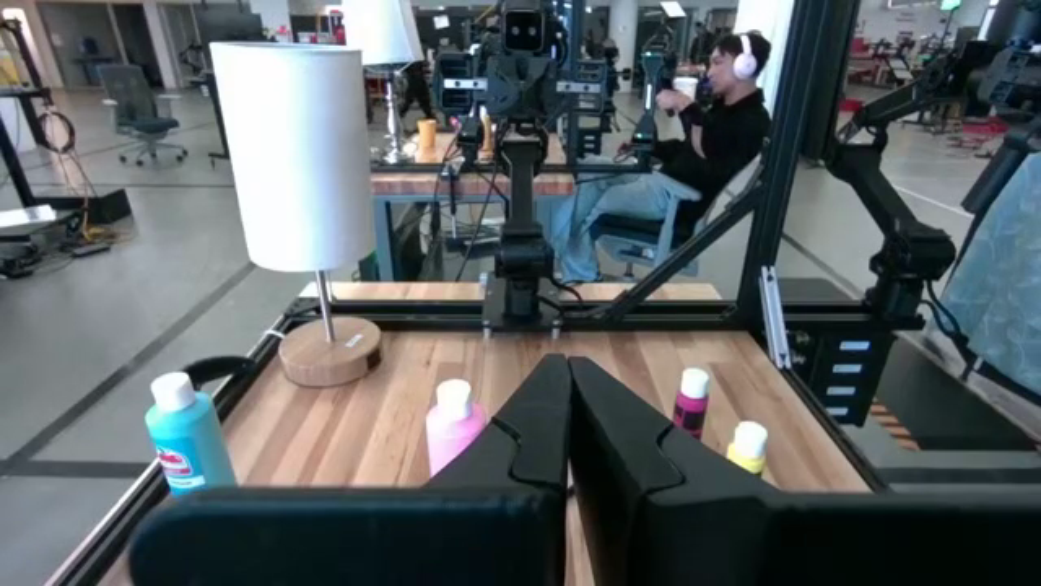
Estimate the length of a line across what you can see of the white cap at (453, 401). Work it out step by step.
Physical span ~ 3.2 cm
Edge pixels: (453, 380), (453, 420)
Apparent span = 420 - 380 = 40 px
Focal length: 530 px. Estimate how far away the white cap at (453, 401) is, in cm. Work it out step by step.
Depth = focal length * physical span / apparent span = 530 * 3.2 / 40 = 42.4 cm
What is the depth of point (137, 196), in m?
4.459
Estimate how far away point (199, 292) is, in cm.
292.3
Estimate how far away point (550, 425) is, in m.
0.074
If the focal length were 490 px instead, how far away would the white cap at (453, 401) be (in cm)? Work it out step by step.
Depth = focal length * physical span / apparent span = 490 * 3.2 / 40 = 39.2 cm
